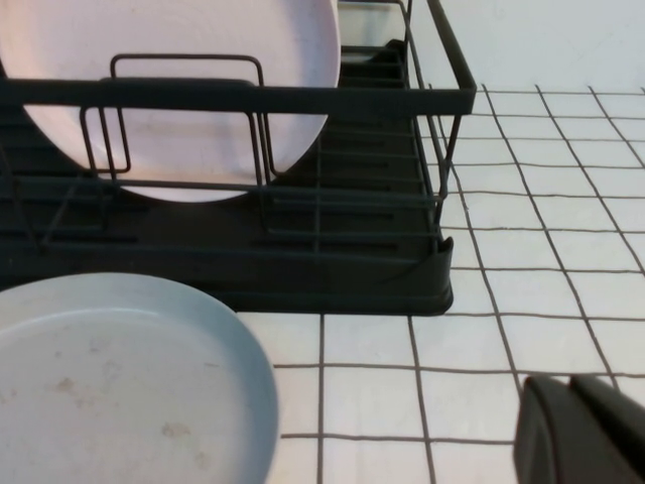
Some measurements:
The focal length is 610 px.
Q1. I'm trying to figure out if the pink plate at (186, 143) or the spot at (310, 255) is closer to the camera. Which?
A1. The spot at (310, 255)

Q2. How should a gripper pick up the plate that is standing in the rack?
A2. Pinch its rim gently and lift it straight up.

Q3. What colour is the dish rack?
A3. Black

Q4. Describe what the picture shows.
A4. A pale pink plate stands in a black dish rack on a white surface with a dark grid pattern, with a pale blue-grey plate in front of the rack.

